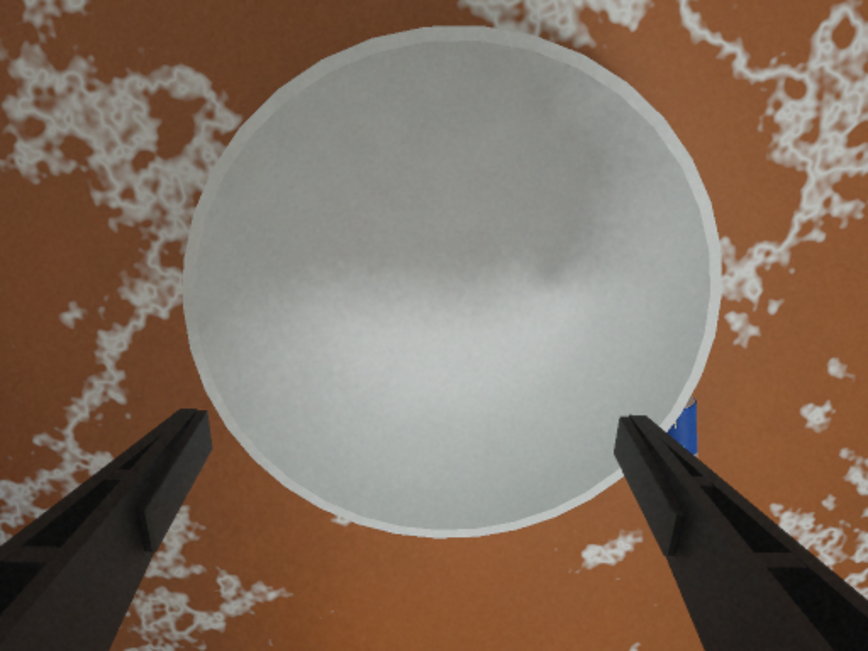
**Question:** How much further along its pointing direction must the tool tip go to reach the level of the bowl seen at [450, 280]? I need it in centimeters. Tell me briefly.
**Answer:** About 6.8cm.

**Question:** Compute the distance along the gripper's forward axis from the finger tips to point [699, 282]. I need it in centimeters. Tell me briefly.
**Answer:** Around 4.4cm to go.

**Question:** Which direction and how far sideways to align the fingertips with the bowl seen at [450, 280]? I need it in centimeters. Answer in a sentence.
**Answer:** I'd say 1.0cm to the right.

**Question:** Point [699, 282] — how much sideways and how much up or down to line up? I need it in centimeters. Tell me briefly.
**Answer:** Roughly 7.5cm to the right and 1.7cm up.

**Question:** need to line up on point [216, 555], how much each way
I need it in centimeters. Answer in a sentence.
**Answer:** I'd say 7.5cm to the left and 9.6cm down.

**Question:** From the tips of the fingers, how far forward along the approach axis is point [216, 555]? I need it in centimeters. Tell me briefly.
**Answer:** Close to 6.7cm.

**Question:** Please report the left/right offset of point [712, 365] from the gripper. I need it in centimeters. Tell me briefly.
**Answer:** Roughly 9.8cm to the right for point [712, 365].

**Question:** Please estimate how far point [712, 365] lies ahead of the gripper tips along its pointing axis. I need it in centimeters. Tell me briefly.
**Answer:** Around 7.2cm to go.

